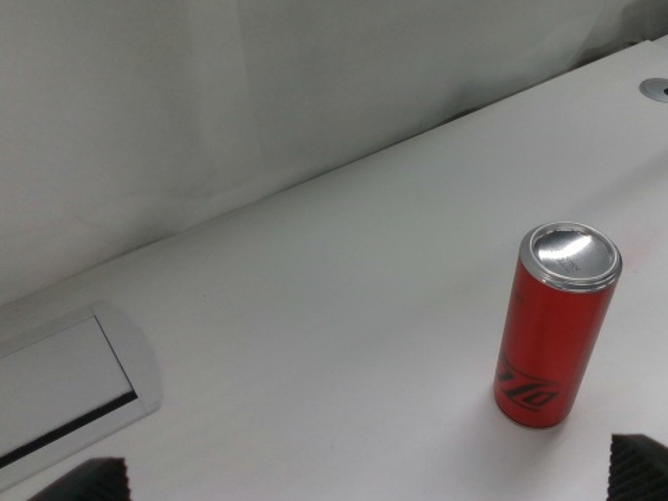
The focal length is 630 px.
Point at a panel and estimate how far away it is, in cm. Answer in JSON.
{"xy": [48, 383], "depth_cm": 44.8}
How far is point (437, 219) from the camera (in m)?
0.54
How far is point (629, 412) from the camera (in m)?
0.42
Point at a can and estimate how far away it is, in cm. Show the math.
Position in the image: (558, 327)
Opposite edges: (508, 308), (594, 340)
Span in the image = √((594 − 508)² + (340 − 308)²) = 92 px
True span ≈ 4.9 cm
Distance from the camera = focal length × true span / span in the image = 630 × 4.9 / 92 = 33.6 cm
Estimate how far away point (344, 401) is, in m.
0.43
